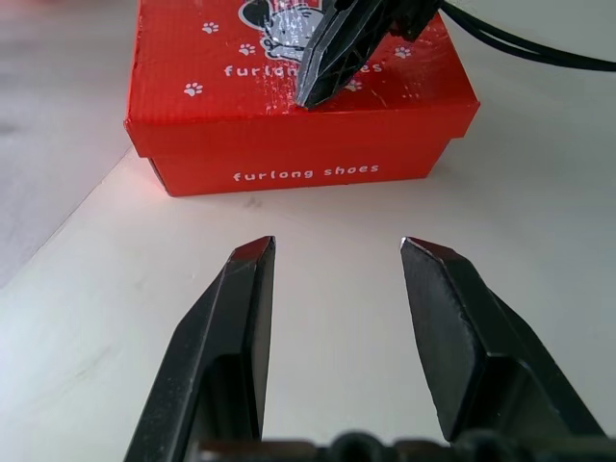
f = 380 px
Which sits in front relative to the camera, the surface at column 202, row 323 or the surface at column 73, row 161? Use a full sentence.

Checking the surface at column 202, row 323 against the surface at column 73, row 161, the one with less depth is the surface at column 202, row 323.

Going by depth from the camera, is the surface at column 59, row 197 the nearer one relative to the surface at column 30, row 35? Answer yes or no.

yes

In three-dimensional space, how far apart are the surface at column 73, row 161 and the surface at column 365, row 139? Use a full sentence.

The vector from the surface at column 73, row 161 to the surface at column 365, row 139 has a length of 19.1 centimeters.

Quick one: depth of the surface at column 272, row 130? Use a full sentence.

The camera is separated from the surface at column 272, row 130 by 20.0 centimeters.

